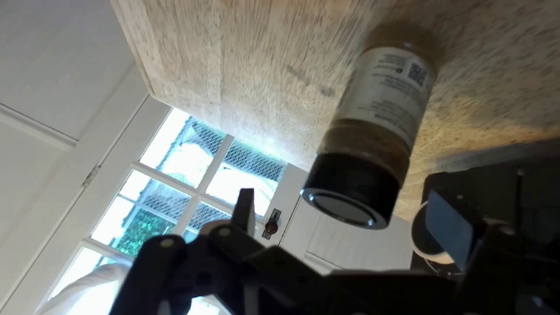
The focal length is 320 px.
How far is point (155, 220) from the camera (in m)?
1.777
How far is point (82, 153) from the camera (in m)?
1.658
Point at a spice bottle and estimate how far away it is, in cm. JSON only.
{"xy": [381, 96], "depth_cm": 15.4}
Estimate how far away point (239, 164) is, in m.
1.873
